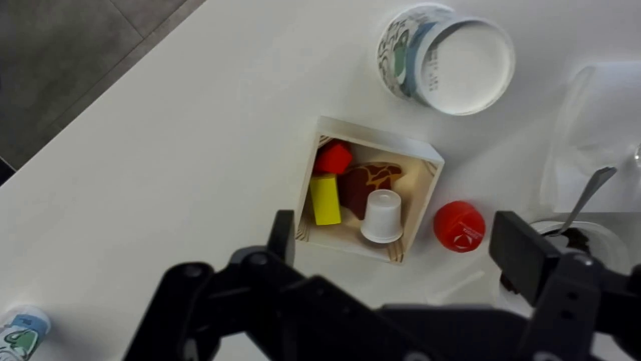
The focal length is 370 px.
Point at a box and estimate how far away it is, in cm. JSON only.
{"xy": [378, 137], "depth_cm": 39.0}
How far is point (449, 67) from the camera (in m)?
0.237
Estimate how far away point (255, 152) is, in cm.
43.2
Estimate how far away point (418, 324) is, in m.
0.089
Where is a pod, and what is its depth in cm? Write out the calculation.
Location: (382, 215)
Endpoints: (381, 189), (381, 243)
Apparent size = 243 - 189 = 54 px
Actual size ≈ 6.2 cm
Distance from the camera = focal length · actual size / apparent size = 370 · 6.2 / 54 = 42.5 cm
